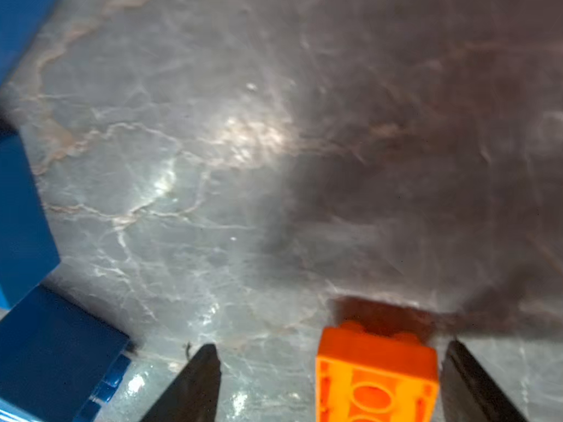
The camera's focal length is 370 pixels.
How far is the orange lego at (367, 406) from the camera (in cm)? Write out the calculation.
Real size: about 3.1 cm
Edges: (316, 396), (429, 419)
Size in pixels = sqrt((429 - 316)^2 + (419 - 396)^2) = 115 px
Depth = focal length * real size / size in pixels = 370 * 3.1 / 115 = 10.0 cm
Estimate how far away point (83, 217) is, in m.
0.113
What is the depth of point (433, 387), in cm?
9.2
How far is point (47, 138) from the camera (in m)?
0.101
